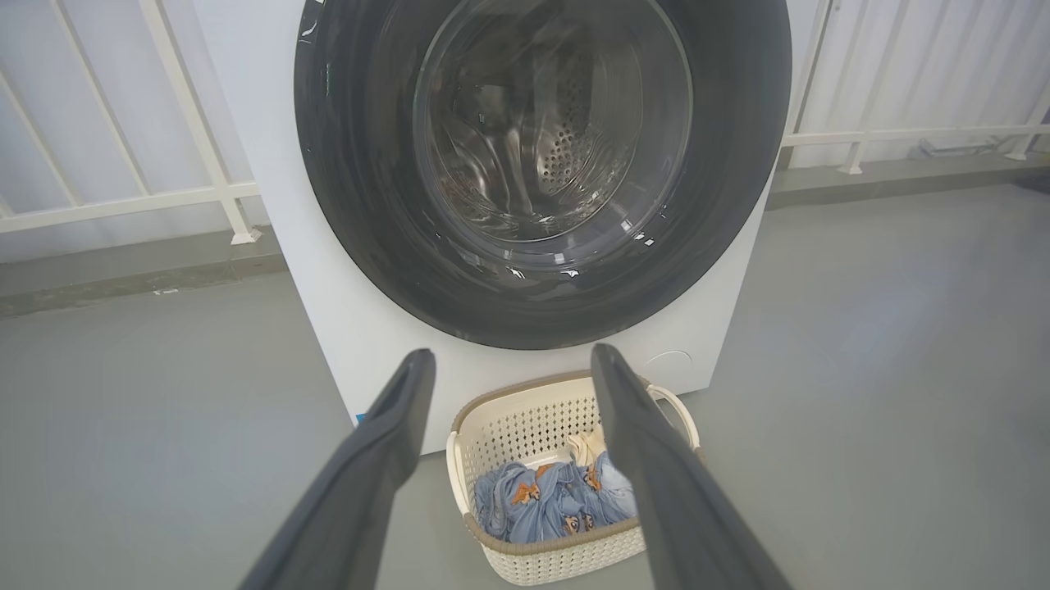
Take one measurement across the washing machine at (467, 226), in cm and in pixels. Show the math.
Physical size: about 56.6 cm
Edges: (273, 226), (757, 226)
Size in pixels = 757 - 273 = 484 px
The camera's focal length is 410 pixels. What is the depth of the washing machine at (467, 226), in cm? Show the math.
Distance = focal length * physical size / size in pixels = 410 * 56.6 / 484 = 47.9 cm
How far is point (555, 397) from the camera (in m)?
0.586
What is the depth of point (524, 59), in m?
0.394
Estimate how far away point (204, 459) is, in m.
0.619
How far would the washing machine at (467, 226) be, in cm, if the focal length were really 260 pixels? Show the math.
Distance = focal length * physical size / size in pixels = 260 * 56.6 / 484 = 30.4 cm
